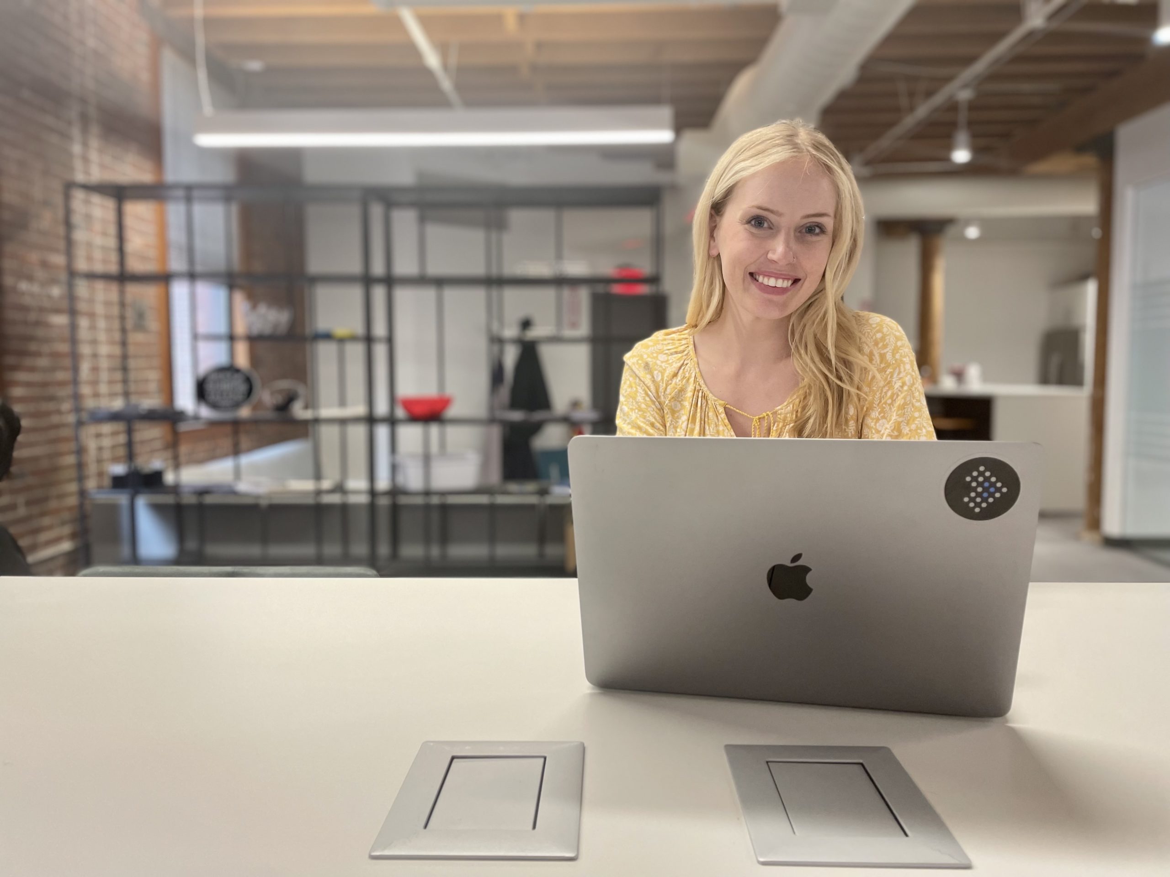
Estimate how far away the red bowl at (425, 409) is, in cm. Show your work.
Edge pixels: (398, 401), (452, 399)
Physical size ≈ 29.5 cm
Size in pixels = sqrt((452 - 398)^2 + (401 - 399)^2) = 54 px
Focal length ≈ 880 px
Distance from the camera = focal length * physical size / size in pixels = 880 * 29.5 / 54 = 480.7 cm
